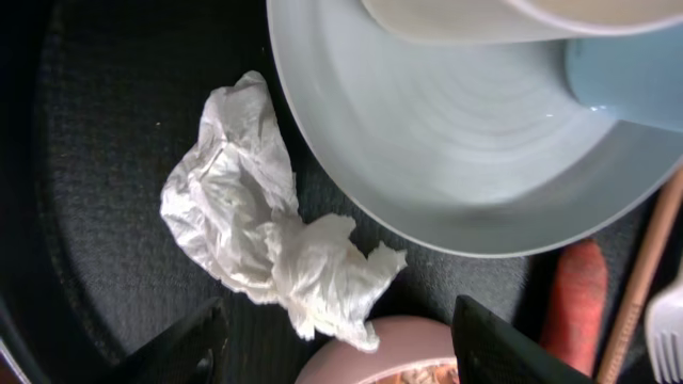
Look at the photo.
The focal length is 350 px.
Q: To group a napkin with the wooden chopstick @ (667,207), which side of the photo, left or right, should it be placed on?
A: right
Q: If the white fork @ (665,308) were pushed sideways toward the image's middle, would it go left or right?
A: left
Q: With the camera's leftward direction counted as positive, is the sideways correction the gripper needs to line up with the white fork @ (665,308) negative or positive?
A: negative
